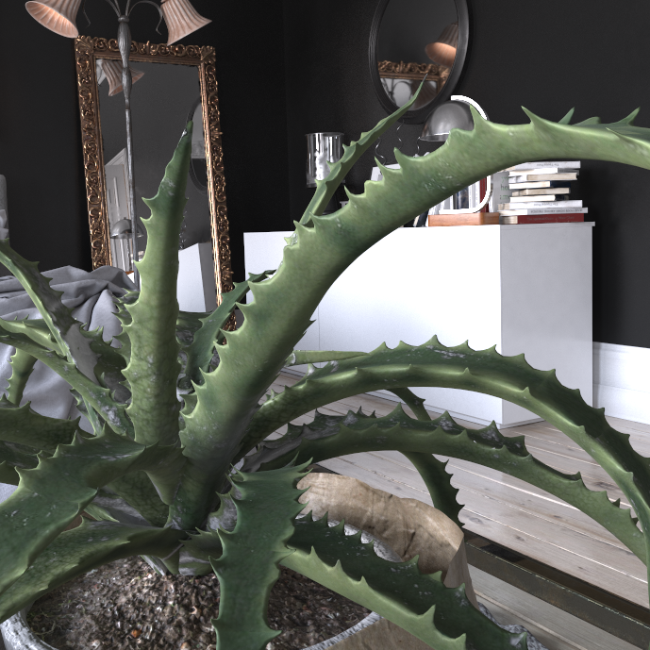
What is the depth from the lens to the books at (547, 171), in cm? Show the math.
Edges: (507, 171), (579, 169)
True size parallel to the image plane ≈ 32.7 cm
Apparent size = √((579 - 507)² + (171 - 169)²) = 72 px
Focal length ≈ 840 px
Depth = focal length · true size / apparent size = 840 · 32.7 / 72 = 381.5 cm
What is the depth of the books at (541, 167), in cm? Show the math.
Edges: (502, 170), (580, 167)
True size parallel to the image plane ≈ 35.2 cm
Apparent size = √((580 - 502)² + (170 - 167)²) = 78 px
Depth = focal length · true size / apparent size = 840 · 35.2 / 78 = 379.1 cm
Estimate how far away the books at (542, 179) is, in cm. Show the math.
Edges: (508, 180), (577, 177)
True size parallel to the image plane ≈ 31.2 cm
Apparent size = √((577 - 508)² + (180 - 177)²) = 69 px
Depth = focal length · true size / apparent size = 840 · 31.2 / 69 = 379.8 cm
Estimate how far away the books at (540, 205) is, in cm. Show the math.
Edges: (498, 206), (582, 203)
True size parallel to the image plane ≈ 38.1 cm
Apparent size = √((582 - 498)² + (206 - 203)²) = 84 px
Depth = focal length · true size / apparent size = 840 · 38.1 / 84 = 381.0 cm
